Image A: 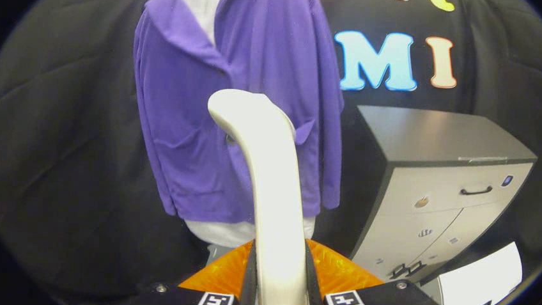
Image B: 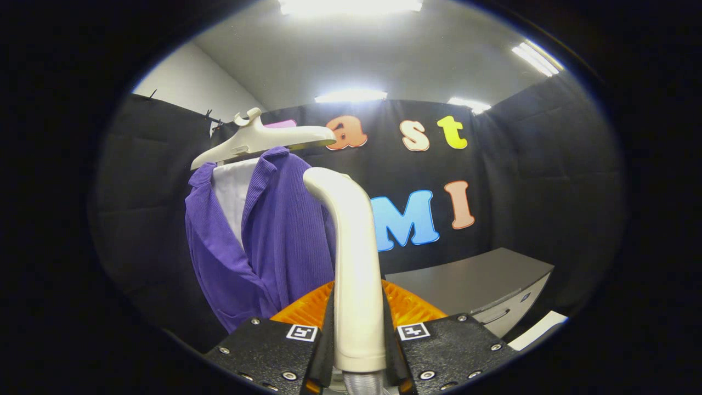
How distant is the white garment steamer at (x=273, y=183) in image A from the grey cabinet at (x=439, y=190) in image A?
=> 38.2 cm
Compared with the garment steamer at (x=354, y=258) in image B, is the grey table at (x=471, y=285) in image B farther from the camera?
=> Yes
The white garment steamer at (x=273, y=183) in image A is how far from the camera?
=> 12.0 cm
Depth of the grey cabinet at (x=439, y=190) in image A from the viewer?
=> 30.6 cm
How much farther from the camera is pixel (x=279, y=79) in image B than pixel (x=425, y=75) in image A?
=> 109.8 cm
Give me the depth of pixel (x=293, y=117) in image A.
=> 31.2 cm
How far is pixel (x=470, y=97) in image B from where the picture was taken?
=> 224.4 cm
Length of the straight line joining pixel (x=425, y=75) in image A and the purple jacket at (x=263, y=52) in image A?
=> 84.3 cm
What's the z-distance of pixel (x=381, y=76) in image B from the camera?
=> 198.7 cm
